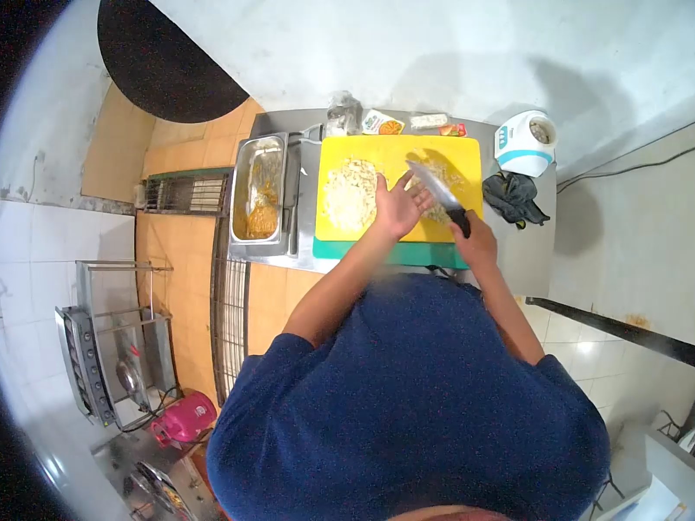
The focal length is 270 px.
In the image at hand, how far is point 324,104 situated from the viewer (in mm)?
658

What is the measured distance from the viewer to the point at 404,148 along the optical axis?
0.668 meters

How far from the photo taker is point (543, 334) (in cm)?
131.2

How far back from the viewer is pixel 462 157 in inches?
24.82

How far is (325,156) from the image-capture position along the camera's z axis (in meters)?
0.712

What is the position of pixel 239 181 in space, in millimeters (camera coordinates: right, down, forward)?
(-337, -236, 743)

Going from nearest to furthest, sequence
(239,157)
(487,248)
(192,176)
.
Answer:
(487,248) → (239,157) → (192,176)

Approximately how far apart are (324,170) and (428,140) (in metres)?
0.300

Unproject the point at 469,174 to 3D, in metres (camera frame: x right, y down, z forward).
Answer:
(0.315, -0.230, 0.628)

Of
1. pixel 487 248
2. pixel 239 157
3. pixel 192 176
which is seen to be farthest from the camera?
pixel 192 176

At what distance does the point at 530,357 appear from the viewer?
0.376 meters

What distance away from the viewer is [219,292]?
5.649 ft

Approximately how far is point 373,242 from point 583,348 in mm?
1947

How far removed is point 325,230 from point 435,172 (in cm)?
32.8

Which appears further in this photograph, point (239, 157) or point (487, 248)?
point (239, 157)

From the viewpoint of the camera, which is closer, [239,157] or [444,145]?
[444,145]

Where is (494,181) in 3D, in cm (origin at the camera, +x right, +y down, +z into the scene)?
(38.9, -21.7, 61.9)

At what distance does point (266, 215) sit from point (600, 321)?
1.164m

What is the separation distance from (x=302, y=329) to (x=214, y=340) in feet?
5.608

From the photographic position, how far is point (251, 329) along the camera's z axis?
1673 millimetres

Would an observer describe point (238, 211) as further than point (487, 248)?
Yes

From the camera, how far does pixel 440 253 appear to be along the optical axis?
2.138ft

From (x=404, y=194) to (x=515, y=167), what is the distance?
36.4 cm
